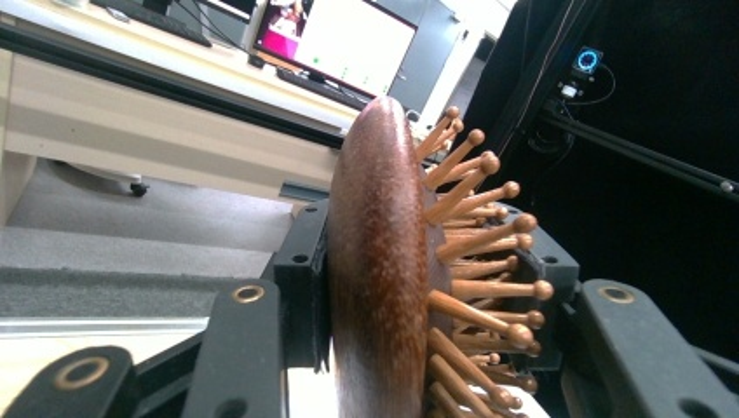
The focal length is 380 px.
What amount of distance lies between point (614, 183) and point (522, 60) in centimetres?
48.6

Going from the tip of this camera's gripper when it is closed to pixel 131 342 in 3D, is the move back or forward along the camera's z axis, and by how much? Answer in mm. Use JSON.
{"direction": "forward", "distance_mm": 239}

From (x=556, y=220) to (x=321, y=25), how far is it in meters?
1.153

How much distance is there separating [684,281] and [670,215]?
179 mm

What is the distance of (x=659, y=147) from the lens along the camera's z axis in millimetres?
1059

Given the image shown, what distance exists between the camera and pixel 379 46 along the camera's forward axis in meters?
1.605

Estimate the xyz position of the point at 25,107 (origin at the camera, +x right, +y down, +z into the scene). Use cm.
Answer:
(-89.5, -26.5, 97.5)

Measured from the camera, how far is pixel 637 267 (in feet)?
3.629

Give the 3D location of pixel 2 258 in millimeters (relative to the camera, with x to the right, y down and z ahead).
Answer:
(-1048, 141, 1072)

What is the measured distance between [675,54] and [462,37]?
13.152 ft

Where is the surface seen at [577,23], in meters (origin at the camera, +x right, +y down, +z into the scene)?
(0.647, -0.580, 1.169)

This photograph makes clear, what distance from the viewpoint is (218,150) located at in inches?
49.23

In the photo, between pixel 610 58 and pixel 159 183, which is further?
pixel 159 183

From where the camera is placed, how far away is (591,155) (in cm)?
122.9

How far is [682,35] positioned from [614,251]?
637mm

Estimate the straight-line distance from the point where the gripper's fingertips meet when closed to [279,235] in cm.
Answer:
178.5

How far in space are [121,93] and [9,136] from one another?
0.297 meters

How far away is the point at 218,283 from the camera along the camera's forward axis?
4.504 feet

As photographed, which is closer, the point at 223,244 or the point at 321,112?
the point at 321,112

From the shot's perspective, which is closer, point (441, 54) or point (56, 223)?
point (56, 223)

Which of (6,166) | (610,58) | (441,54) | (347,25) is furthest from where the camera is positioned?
(441,54)

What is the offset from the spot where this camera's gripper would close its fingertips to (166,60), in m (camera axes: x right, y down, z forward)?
(-0.550, -0.404, 0.882)

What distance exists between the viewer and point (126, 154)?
114.0 centimetres

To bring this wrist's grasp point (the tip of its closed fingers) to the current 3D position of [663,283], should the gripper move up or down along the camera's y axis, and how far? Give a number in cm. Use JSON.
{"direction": "down", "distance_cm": 19.9}

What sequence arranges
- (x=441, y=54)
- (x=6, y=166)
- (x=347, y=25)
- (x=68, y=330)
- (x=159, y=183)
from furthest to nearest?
(x=441, y=54) > (x=159, y=183) > (x=347, y=25) > (x=6, y=166) > (x=68, y=330)

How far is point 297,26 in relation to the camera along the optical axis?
145.8 cm

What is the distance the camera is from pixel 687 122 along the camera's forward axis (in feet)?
3.336
